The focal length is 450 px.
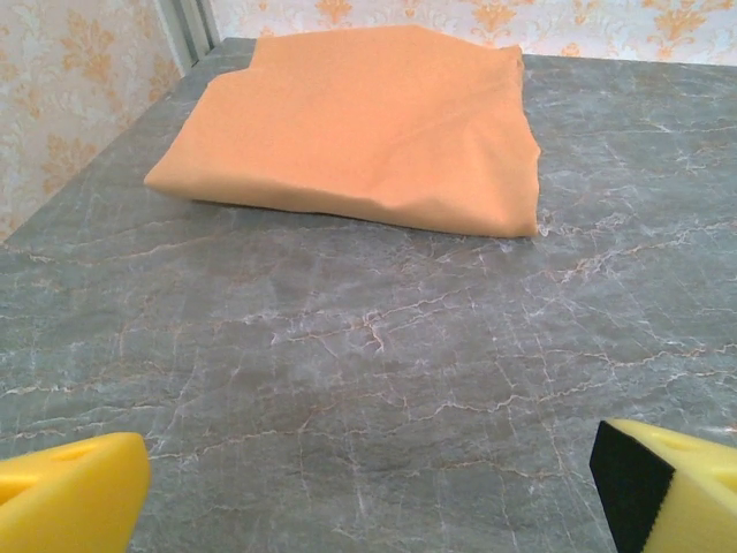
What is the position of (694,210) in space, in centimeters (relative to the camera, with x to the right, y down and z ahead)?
(18.0, -3.6, 24.3)

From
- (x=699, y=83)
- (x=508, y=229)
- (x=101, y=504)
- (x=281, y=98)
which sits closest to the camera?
(x=101, y=504)

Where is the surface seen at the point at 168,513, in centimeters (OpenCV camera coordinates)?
(-6.9, 8.3, 15.9)

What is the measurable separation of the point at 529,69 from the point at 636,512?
14.14 inches

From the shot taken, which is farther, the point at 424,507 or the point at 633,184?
the point at 633,184

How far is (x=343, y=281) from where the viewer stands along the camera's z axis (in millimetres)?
225

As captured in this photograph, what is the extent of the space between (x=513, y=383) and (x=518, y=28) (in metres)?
0.33

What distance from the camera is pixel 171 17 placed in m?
0.42

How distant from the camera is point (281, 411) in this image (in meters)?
0.18

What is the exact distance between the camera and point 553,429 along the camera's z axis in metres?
0.17

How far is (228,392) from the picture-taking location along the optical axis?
18.9cm

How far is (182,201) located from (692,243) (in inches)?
11.14

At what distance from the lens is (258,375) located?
0.19 meters

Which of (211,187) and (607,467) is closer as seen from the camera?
(607,467)

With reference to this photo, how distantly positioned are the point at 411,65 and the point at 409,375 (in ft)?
0.73

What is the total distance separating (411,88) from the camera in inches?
11.54

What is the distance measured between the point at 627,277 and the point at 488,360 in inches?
3.35

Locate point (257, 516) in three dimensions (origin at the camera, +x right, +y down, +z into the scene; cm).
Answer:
(-3.7, 8.3, 15.7)

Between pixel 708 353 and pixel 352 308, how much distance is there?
15.2 cm

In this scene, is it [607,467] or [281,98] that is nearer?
[607,467]

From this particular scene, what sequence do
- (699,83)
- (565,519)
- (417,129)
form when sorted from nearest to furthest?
1. (565,519)
2. (417,129)
3. (699,83)

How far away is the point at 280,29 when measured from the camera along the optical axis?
0.44 metres

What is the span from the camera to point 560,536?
14.7cm
